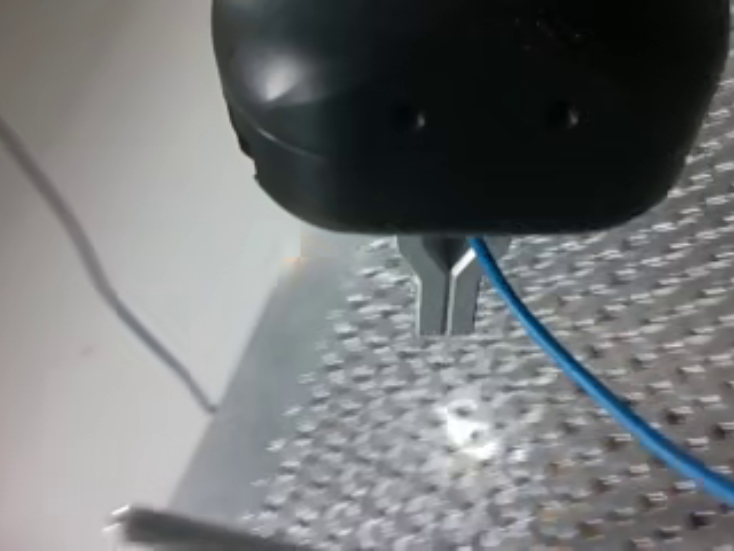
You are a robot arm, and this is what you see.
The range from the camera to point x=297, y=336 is 15.8 inches.
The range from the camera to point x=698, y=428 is 11.6 inches.
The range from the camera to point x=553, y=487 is 12.1 inches.
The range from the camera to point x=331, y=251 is 16.4 inches.
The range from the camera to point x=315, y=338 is 15.5 inches.
